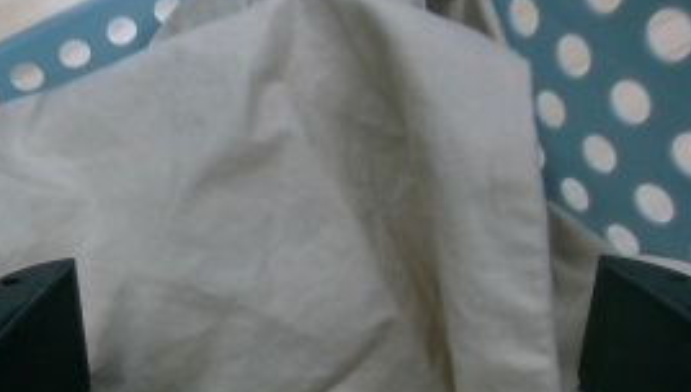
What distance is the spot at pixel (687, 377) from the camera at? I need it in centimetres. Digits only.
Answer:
7.6
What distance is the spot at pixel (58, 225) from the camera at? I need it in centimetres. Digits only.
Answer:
12.7
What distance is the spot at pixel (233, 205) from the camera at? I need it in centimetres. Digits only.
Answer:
12.2
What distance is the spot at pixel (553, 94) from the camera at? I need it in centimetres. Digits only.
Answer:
12.9
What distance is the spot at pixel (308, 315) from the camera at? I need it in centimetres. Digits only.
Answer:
11.0
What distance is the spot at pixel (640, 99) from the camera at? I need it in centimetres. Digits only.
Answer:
11.0
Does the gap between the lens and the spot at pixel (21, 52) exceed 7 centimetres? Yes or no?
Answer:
yes
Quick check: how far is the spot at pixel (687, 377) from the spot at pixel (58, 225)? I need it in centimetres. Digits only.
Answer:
12.6
